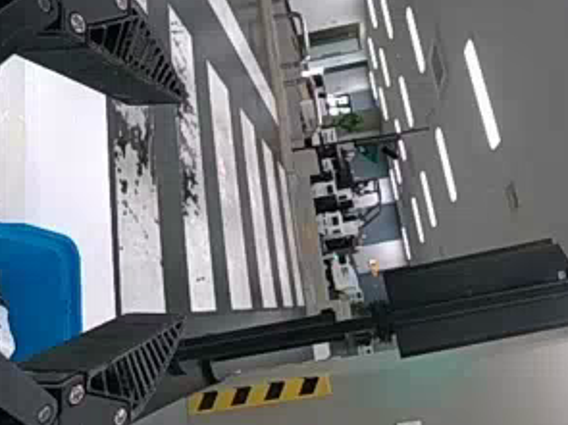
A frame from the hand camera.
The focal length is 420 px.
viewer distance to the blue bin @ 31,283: 0.4 m
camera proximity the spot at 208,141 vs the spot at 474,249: The spot at 208,141
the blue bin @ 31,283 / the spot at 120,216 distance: 1.7 m
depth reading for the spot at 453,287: 1.5 m
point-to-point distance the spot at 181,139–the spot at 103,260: 2.4 m
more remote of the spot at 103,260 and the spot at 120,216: The spot at 120,216
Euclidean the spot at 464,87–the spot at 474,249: 2.4 m
